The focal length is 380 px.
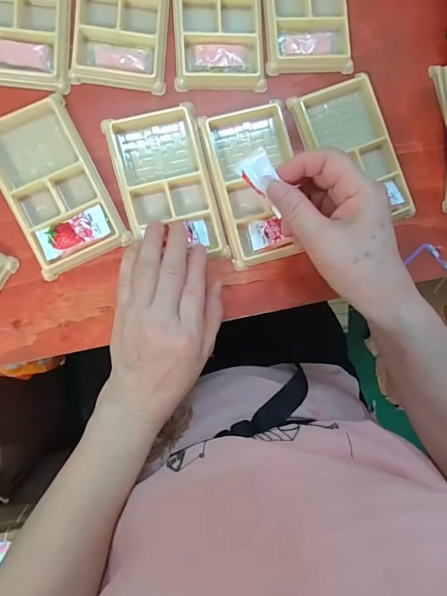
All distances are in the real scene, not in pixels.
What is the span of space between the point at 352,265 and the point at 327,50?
0.225 metres

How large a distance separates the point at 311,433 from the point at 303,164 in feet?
0.703

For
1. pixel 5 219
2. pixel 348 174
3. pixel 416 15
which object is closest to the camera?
pixel 348 174

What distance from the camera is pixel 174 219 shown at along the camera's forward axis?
323 millimetres

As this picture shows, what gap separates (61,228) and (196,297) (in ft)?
0.424

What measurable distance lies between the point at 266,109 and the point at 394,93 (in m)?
0.125

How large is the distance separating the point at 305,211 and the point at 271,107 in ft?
0.437

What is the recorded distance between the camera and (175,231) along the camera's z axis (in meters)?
0.319

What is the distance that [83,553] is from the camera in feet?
0.876

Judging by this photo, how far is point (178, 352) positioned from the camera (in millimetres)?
287

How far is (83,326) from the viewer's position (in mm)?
329

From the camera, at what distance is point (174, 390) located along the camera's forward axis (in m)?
0.304

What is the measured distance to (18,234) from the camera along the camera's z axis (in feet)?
1.058

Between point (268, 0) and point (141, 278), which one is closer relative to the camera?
point (141, 278)

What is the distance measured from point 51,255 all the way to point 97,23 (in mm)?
199

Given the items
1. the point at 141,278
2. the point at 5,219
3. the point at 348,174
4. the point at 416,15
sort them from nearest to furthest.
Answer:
the point at 348,174 → the point at 141,278 → the point at 5,219 → the point at 416,15

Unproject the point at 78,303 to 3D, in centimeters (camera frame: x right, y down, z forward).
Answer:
(-12.7, 0.4, 33.0)

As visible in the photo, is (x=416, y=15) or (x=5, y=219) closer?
(x=5, y=219)

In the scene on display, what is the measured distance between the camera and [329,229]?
0.841 feet

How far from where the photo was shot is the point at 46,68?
31.7 cm

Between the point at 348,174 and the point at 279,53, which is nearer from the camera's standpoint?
the point at 348,174

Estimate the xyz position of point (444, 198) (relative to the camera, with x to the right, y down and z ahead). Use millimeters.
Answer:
(213, -96, 363)

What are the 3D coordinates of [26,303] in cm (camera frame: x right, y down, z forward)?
(-16.8, 0.5, 32.3)
